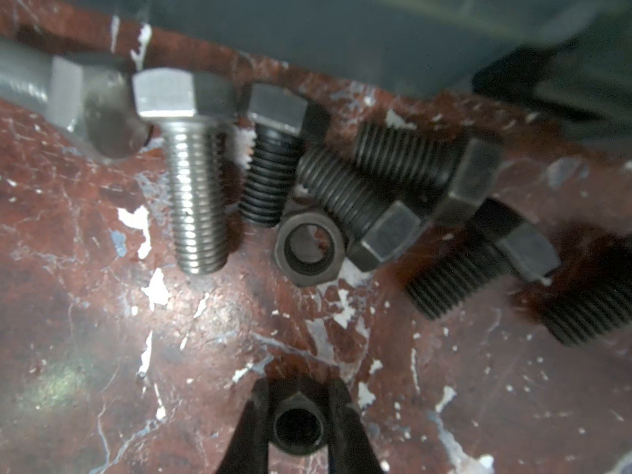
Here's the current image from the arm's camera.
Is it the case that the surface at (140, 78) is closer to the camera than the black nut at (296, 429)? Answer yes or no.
Yes

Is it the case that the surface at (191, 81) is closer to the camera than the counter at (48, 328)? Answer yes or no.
Yes

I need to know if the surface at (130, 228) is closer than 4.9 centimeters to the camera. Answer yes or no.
No

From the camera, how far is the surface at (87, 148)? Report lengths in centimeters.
6 centimeters

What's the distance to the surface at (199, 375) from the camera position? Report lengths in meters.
0.10 meters

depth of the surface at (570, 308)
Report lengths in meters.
0.08 meters

